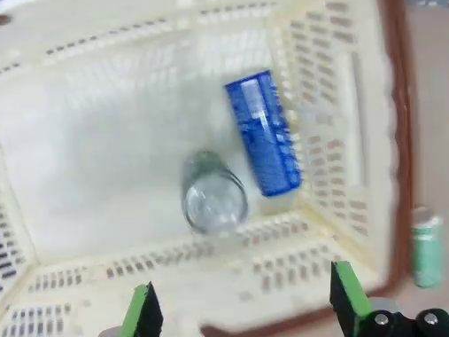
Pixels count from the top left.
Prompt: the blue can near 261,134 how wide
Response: 4.9 cm

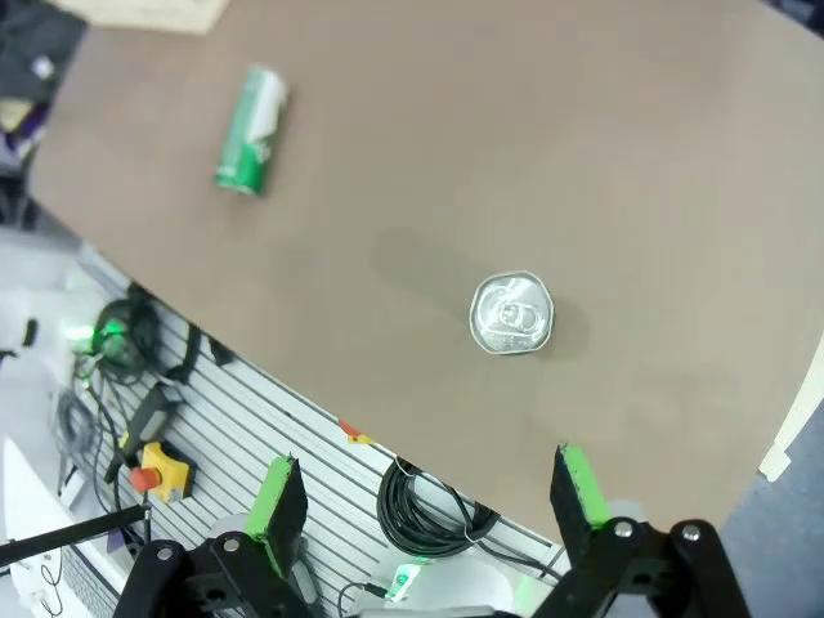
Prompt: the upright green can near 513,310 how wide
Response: 4.9 cm

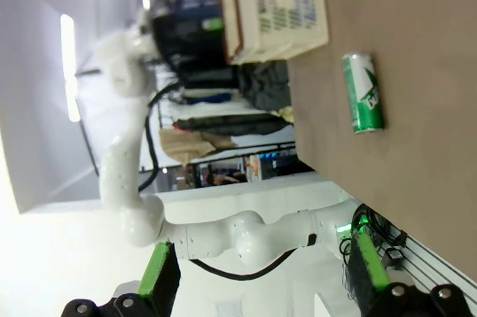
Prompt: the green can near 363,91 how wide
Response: 5.1 cm

